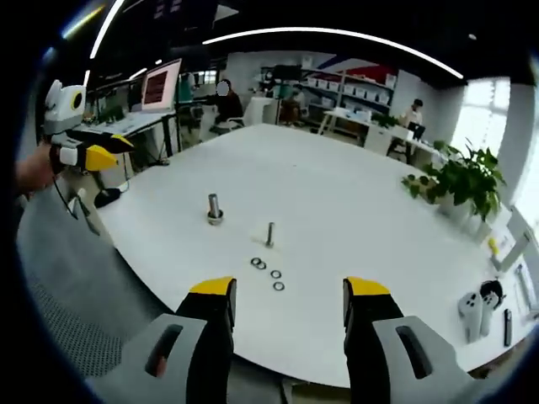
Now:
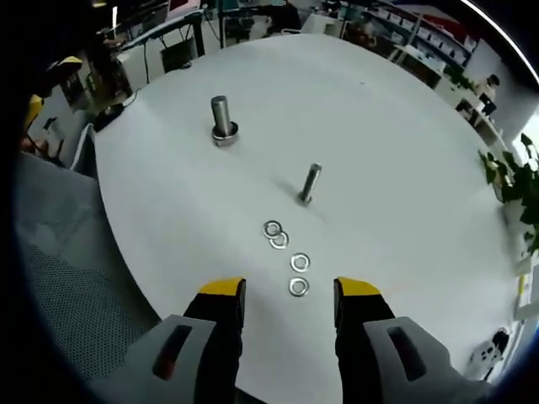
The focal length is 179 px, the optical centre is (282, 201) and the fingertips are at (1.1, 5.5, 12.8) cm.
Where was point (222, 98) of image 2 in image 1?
[214, 195]
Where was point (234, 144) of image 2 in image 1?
[222, 222]
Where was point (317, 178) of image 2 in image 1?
[273, 230]
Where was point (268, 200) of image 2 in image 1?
[248, 250]
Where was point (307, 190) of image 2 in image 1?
[270, 239]
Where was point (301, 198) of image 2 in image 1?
[267, 244]
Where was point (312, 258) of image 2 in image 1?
[283, 272]
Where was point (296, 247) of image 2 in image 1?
[271, 267]
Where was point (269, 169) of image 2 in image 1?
[246, 233]
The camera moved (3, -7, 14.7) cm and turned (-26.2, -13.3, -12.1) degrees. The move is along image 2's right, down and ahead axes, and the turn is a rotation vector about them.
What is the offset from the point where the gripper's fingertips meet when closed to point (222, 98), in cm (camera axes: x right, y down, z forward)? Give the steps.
Match in image 1: (214, 195)
Lens distortion: too large to triangulate
Depth by eye ≈ 16.8 cm
Right of the camera ≈ -6.7 cm
Down from the camera ≈ -11.5 cm
Offset = (right, down, depth) − fingertips = (-6.7, -11.5, 16.8) − (1.1, 5.5, 12.8) = (-7.8, -17.0, 4.0) cm
Would closing now pinch that exact spot? no
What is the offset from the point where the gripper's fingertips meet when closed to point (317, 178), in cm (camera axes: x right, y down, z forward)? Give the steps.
Match in image 1: (273, 230)
Lens distortion: small
With the camera's turn undone = (273, 230) rotated by (26.2, 13.3, 12.1) degrees = (319, 148)
Disparity in y = 148 − 178 = -30 px
Pixels from centre = 148 − 201 = -53 px
Depth = (focal length × move down − pixels from centre × move ahead) ÷ disparity = (179 × (-7) − (-53) × 14.7) ÷ (-30) = (-1253 − (-779.1)) ÷ (-30) = -473.9 ÷ (-30) = 15.8 cm
Right of the camera = (x − centre x) × depth ÷ focal length = (317 − 282) × 15.8 ÷ 179 = 3.1 cm
Down from the camera = (y − centre y) × depth ÷ focal length = (178 − 201) × 15.8 ÷ 179 = -2.0 cm
Offset = (right, down, depth) − fingertips = (3.1, -2.0, 15.8) − (1.1, 5.5, 12.8) = (2.0, -7.5, 3.0) cm
Would closing now pinch that exact spot? no
